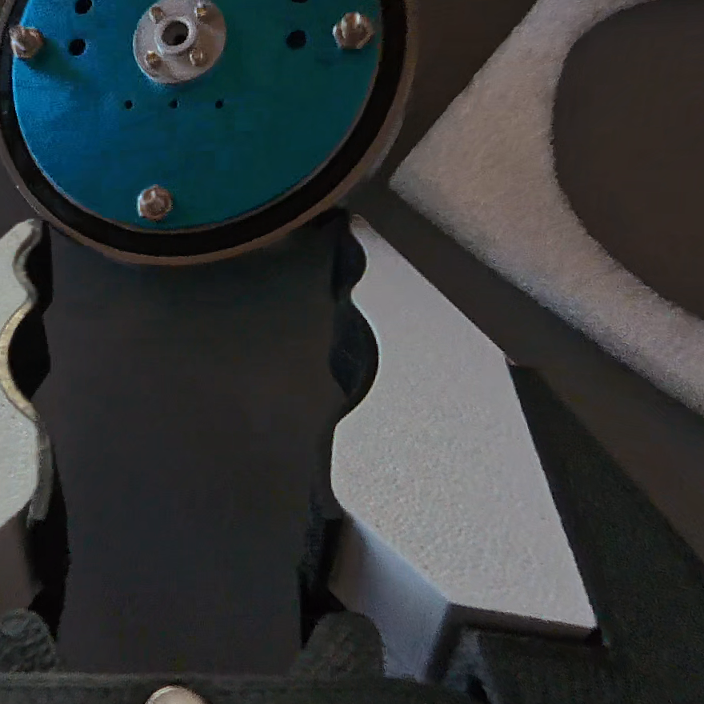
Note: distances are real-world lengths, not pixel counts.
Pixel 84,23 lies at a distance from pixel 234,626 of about 12.9 centimetres.
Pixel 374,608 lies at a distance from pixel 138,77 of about 10.4 centimetres.
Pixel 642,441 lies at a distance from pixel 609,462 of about 7.4 centimetres.
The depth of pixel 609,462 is 8.8 centimetres.
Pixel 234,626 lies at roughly 13.6 centimetres from the camera.
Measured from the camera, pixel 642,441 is 15.6 centimetres away.
